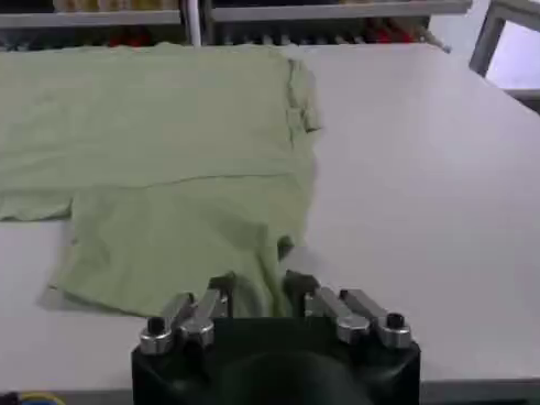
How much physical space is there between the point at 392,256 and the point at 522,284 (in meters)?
0.091

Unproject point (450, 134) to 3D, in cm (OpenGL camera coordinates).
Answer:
(21.0, 7.9, -43.4)

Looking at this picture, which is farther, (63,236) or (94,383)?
(63,236)

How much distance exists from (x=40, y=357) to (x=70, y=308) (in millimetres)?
35

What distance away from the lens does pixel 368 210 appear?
328mm

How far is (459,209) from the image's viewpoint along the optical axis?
13.01 inches

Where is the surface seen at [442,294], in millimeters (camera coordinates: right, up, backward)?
(121, -64, -258)

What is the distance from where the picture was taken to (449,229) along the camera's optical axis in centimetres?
31.0

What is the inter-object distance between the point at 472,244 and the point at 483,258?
0.014m

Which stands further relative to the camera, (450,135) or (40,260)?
(450,135)

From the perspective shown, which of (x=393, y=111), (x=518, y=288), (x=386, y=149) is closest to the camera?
(x=518, y=288)

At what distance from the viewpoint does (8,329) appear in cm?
22.5

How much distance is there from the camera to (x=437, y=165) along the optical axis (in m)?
0.384

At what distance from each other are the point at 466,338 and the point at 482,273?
0.062 metres

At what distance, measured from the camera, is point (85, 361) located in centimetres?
21.2

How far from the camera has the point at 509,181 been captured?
0.363 meters

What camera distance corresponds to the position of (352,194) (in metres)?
0.347

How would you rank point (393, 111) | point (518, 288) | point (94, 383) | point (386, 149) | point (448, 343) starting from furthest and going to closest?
point (393, 111) > point (386, 149) > point (518, 288) > point (448, 343) > point (94, 383)

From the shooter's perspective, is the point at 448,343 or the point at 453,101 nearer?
the point at 448,343

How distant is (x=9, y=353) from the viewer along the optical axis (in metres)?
0.213

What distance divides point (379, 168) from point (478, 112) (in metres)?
0.204

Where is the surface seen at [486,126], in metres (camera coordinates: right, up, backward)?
(0.262, 0.093, -0.452)
